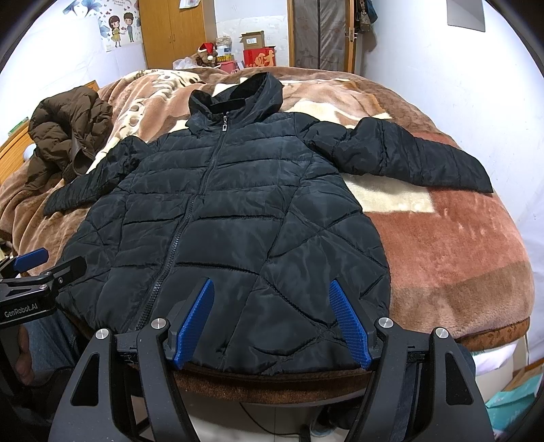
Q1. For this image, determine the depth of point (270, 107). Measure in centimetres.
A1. 46.1 centimetres

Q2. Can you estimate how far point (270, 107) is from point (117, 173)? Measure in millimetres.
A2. 407 millimetres

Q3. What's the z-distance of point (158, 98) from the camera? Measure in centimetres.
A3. 62.9 centimetres

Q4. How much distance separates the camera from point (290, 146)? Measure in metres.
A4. 0.386 metres

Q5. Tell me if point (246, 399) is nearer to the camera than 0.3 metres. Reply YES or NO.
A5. YES

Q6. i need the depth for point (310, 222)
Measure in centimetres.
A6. 25.4 centimetres

